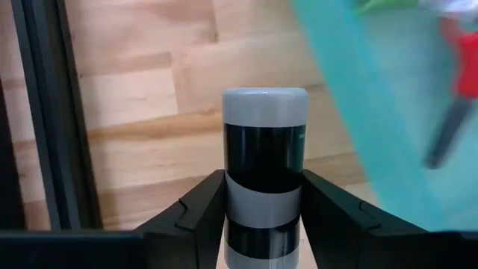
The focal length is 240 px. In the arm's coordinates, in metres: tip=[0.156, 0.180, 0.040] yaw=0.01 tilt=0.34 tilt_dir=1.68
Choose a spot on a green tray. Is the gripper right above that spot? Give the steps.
Green tray: at (373, 112)
Where the gripper would land: (263, 179)
Gap right in the picture ≈ 0.077 m
Gap up in the picture ≈ 0.035 m
Picture right, in the arm's axes = (cos(yaw), sin(yaw)) = (cos(0.01), sin(0.01)) = (1.000, 0.010)
Picture up, in the arm's axes = (-sin(yaw), cos(yaw)) = (-0.010, 1.000)
Move = gap right · picture right + gap up · picture up = 0.077 · (1.000, 0.010) + 0.035 · (-0.010, 1.000) = (0.077, 0.036) m
Goal = tip + move = (0.156, 0.180) + (0.077, 0.036) = (0.233, 0.216) m
Distance to move = √(0.077² + 0.036²) = 0.085 m
Lined up (within 0.02 m)? 0.085 ≥ 0.02, so no
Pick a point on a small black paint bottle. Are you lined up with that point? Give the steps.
Small black paint bottle: at (266, 172)
Where the gripper would land: (263, 179)
Gap right in the picture ≈ 0.000 m
Gap up in the picture ≈ 0.007 m
Picture right, in the arm's axes = (cos(yaw), sin(yaw)) = (cos(0.01), sin(0.01)) = (1.000, 0.010)
Picture up, in the arm's axes = (-sin(yaw), cos(yaw)) = (-0.010, 1.000)
Move = gap right · picture right + gap up · picture up = 0.000 · (1.000, 0.010) + 0.007 · (-0.010, 1.000) = (0.000, 0.007) m
Goal = tip + move = (0.156, 0.180) + (0.000, 0.007) = (0.156, 0.187) m
Distance to move = √(0.000² + 0.007²) = 0.007 m
Lined up (within 0.02 m)? 0.007 < 0.02, so yes
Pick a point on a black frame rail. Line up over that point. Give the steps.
Black frame rail: at (45, 112)
Where the gripper would land: (263, 179)
Gap right in the picture ≈ -0.135 m
Gap up in the picture ≈ 0.035 m
Picture right, in the arm's axes = (cos(yaw), sin(yaw)) = (cos(0.01), sin(0.01)) = (1.000, 0.010)
Picture up, in the arm's axes = (-sin(yaw), cos(yaw)) = (-0.010, 1.000)
Move = gap right · picture right + gap up · picture up = -0.135 · (1.000, 0.010) + 0.035 · (-0.010, 1.000) = (-0.135, 0.034) m
Goal = tip + move = (0.156, 0.180) + (-0.135, 0.034) = (0.021, 0.214) m
Distance to move = √((-0.135)² + 0.034²) = 0.139 m
Lined up before the move (within 0.02 m)? 0.139 ≥ 0.02, so no
